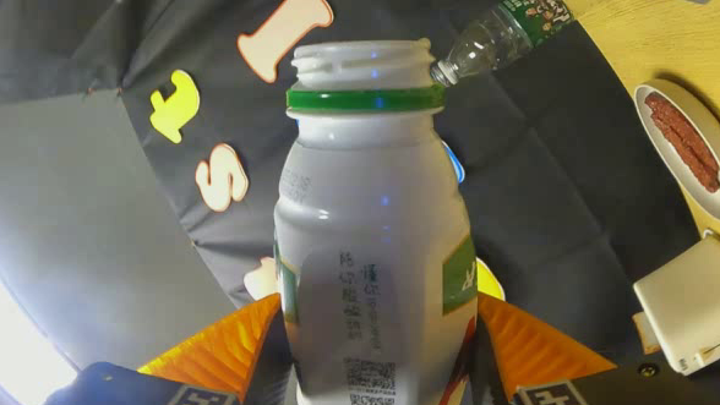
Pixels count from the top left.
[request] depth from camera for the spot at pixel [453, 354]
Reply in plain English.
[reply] The spot at pixel [453, 354] is at a depth of 0.105 m.
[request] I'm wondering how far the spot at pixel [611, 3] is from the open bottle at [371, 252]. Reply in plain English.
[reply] The 3D distance between the open bottle at [371, 252] and the spot at pixel [611, 3] comes to 0.395 m.
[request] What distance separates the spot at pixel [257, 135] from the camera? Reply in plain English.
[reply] Along the camera's viewing axis, the spot at pixel [257, 135] is 0.994 m out.
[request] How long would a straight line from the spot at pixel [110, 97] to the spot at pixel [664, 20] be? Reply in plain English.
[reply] The Euclidean distance from the spot at pixel [110, 97] to the spot at pixel [664, 20] measures 1.615 m.
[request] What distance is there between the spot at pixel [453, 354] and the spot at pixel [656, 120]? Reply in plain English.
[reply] The straight-line distance between the spot at pixel [453, 354] and the spot at pixel [656, 120] is 0.393 m.
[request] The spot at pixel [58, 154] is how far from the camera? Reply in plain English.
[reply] The z-distance from the camera to the spot at pixel [58, 154] is 1.120 m.
